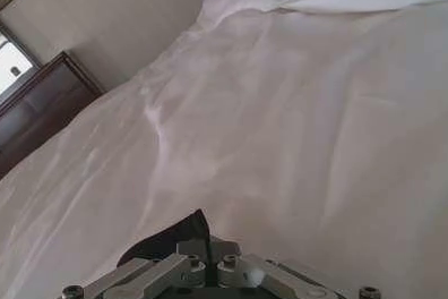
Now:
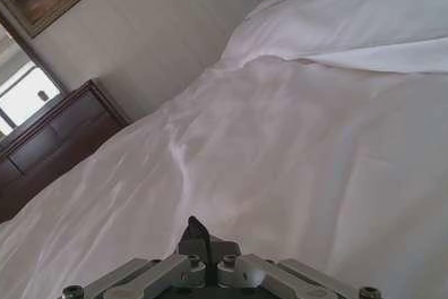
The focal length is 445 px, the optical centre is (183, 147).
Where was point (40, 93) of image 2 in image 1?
[12, 69]
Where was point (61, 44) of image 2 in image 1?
[31, 16]
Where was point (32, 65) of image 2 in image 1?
[3, 39]
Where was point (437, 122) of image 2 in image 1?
[440, 52]
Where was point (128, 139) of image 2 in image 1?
[103, 108]
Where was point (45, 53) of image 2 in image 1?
[15, 26]
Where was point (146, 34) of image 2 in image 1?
[119, 2]
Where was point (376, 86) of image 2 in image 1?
[364, 26]
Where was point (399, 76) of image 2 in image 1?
[390, 13]
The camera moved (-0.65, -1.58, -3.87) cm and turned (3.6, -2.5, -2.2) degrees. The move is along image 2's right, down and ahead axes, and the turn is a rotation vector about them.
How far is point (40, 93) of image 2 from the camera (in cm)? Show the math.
In image 1: (12, 69)
Lens distortion: small
Without the rotation = (12, 69) rotated by (-3.6, 2.5, 2.2) degrees = (38, 93)
Parallax in x = 38 - 40 = -2 px, too small to triangulate
Estimated depth ≈ 323.1 cm
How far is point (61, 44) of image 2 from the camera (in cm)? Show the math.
In image 1: (31, 16)
Lens distortion: small
Without the rotation = (31, 16) rotated by (-3.6, 2.5, 2.2) degrees = (59, 42)
Parallax in x = 59 - 61 = -2 px, too small to triangulate
Estimated depth ≈ 321.2 cm
